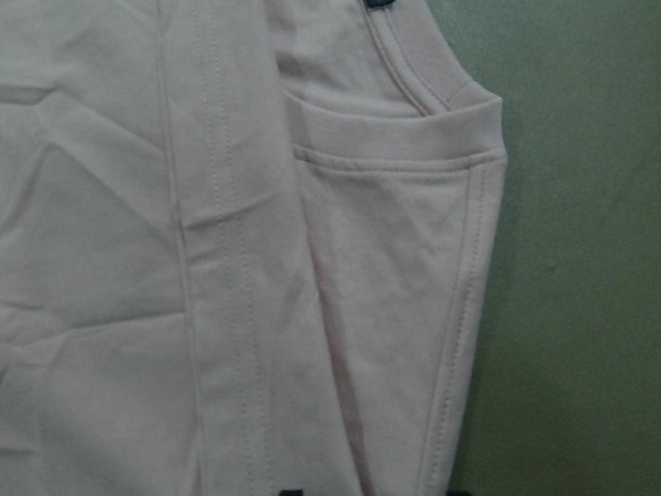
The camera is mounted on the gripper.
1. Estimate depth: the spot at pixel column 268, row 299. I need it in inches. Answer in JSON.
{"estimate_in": 6.7}
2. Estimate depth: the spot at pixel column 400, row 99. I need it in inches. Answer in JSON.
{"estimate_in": 7.2}
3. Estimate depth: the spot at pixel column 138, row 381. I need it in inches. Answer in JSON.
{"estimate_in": 6.6}
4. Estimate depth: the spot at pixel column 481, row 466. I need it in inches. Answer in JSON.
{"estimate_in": 6.3}
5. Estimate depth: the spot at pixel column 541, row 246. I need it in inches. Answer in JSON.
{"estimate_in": 6.8}
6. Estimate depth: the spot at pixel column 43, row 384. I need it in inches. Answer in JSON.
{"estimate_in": 6.6}
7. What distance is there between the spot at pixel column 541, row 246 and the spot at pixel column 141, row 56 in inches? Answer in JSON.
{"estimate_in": 6.3}
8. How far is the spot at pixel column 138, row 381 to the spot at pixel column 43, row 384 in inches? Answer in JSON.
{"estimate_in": 1.2}
